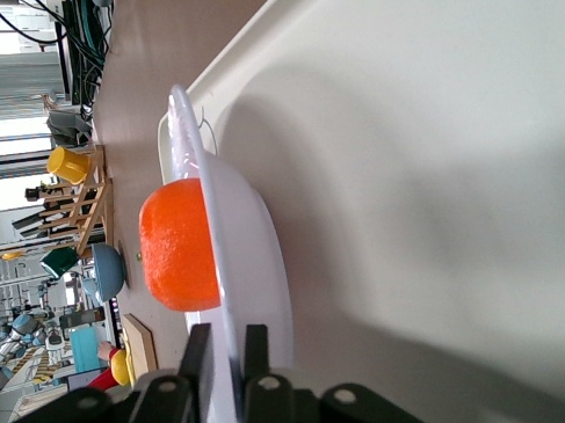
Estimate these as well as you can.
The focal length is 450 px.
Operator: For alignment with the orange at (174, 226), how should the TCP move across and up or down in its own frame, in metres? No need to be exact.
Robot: left: 0.03 metres / up: 0.03 metres
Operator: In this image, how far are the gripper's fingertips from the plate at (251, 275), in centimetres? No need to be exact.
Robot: 3 centimetres
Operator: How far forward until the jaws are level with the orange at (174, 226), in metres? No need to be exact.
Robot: 0.06 metres
